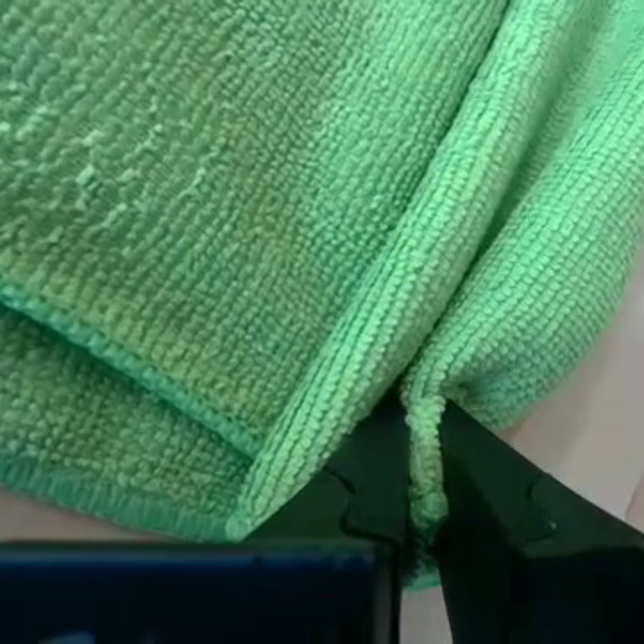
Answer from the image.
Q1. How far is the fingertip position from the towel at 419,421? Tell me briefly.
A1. Right now, the towel at 419,421 is 0.015 m from the gripper tips.

